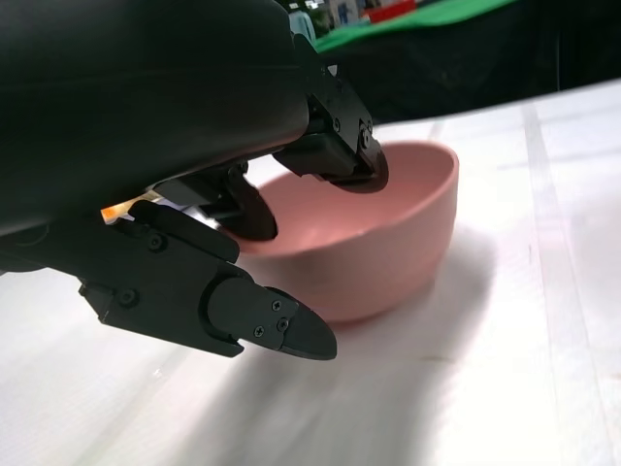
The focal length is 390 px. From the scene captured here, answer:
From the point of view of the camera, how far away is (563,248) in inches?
7.33

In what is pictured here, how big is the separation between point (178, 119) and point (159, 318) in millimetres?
46

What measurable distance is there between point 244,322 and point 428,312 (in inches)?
4.14

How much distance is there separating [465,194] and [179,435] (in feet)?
0.73

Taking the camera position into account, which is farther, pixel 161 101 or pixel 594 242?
pixel 594 242

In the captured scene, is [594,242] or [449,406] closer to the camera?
[449,406]

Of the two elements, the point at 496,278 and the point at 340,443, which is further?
the point at 496,278

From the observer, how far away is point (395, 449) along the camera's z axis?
0.13 metres

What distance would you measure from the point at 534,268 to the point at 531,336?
44 millimetres

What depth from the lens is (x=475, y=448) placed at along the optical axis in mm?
118

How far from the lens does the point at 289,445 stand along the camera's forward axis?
14.1 centimetres

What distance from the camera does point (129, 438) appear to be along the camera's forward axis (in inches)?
6.67

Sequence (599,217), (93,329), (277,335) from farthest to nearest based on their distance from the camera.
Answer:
(93,329) > (599,217) > (277,335)

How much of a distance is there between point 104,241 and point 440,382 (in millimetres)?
124

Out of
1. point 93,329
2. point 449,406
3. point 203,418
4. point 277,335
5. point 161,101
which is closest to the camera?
point 161,101

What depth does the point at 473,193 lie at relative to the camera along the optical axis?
26.2 centimetres

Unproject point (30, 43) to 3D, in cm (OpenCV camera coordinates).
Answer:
(-3.7, -2.5, 5.0)

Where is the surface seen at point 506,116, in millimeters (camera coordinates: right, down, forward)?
(192, -117, 386)

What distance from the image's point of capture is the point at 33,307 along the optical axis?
0.35 metres

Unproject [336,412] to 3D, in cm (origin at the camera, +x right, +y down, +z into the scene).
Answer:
(0.8, 6.9, 14.7)

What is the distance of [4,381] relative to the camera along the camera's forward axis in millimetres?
248

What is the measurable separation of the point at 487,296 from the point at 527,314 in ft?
0.06

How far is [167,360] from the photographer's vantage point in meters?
0.21
